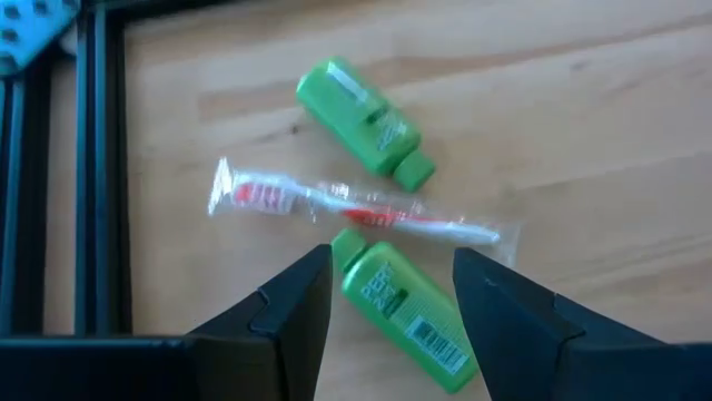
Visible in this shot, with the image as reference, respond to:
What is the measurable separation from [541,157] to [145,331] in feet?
0.867

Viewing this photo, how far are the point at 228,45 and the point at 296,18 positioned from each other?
53 millimetres

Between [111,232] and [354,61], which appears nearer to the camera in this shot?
[111,232]

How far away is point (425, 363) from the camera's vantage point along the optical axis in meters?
0.182

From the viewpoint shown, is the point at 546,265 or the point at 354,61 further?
the point at 354,61

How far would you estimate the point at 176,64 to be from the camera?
0.837 feet

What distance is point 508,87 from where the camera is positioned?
9.48 inches

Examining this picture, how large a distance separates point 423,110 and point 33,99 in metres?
0.259

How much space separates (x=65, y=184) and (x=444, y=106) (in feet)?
0.820

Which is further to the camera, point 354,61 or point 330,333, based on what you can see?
point 354,61

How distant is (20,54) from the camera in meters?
0.236

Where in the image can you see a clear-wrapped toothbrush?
[346,206]

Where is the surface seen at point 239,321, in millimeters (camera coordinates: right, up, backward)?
(-21, -20, -62)

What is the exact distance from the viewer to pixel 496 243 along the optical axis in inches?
8.47

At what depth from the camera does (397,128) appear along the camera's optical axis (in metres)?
0.210

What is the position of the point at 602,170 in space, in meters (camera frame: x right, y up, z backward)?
(0.154, 0.020, -0.225)

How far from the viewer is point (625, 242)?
0.213 metres

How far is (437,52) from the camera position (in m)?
0.249
